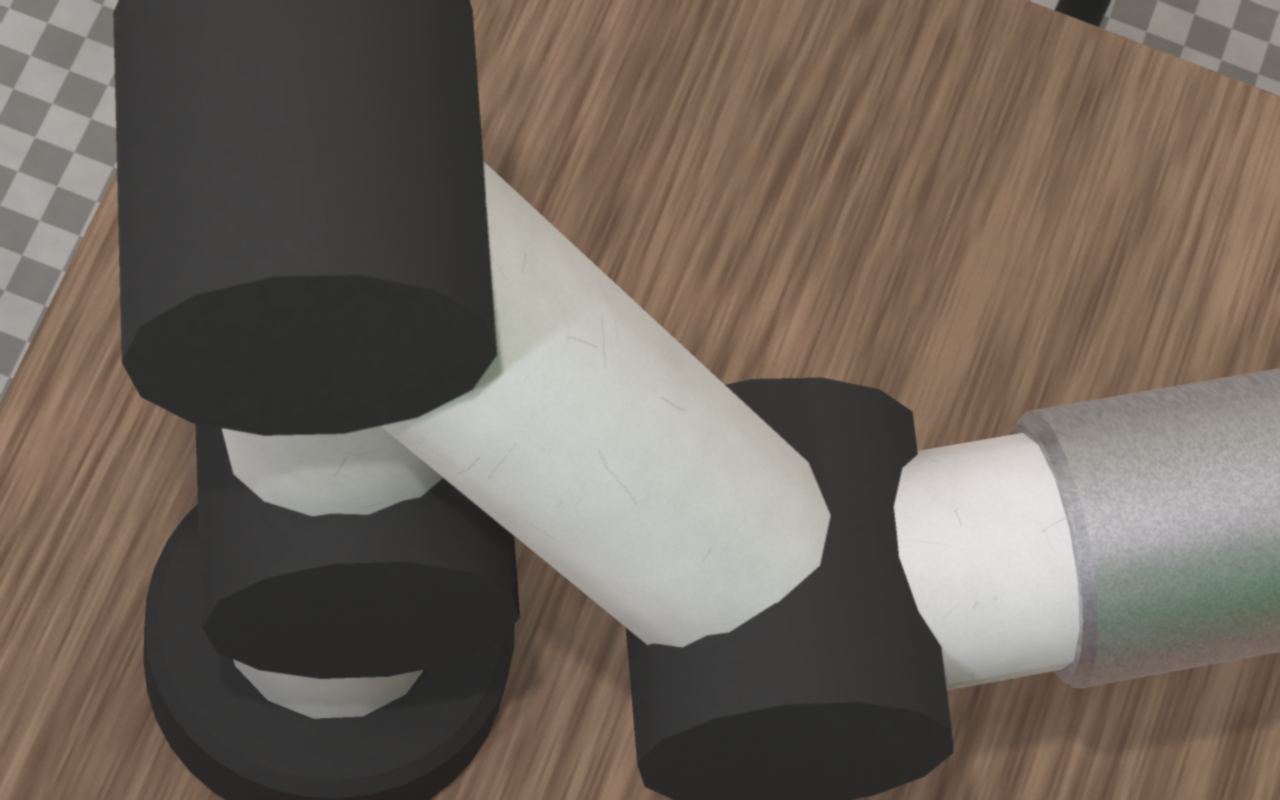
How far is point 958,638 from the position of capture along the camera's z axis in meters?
0.924

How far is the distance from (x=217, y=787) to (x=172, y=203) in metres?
0.312

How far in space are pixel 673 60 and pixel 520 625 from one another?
203mm

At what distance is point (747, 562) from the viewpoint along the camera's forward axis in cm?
88.9

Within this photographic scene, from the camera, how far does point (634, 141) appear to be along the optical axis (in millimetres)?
1167

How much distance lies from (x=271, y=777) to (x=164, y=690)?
40mm

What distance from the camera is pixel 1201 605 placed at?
92.7cm

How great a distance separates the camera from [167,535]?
109.0 cm

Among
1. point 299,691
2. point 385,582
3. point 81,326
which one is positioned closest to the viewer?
point 385,582

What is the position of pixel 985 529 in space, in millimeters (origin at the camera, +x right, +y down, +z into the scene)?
(86, 32, 922)

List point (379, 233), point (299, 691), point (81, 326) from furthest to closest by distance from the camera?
point (81, 326) > point (299, 691) > point (379, 233)

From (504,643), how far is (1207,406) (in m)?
0.225

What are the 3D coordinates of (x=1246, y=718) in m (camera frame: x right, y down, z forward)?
(0.182, 0.096, 1.110)

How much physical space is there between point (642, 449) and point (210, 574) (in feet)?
0.433

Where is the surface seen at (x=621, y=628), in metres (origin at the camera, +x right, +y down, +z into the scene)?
(-0.005, 0.068, 1.096)

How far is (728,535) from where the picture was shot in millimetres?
883

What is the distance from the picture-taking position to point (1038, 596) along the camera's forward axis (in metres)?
0.923

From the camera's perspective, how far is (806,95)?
118.3 cm

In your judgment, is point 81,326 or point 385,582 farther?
point 81,326

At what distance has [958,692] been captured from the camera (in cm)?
110.1

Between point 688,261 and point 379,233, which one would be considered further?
point 688,261

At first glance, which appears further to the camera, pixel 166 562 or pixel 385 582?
pixel 166 562

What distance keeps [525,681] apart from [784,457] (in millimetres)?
206
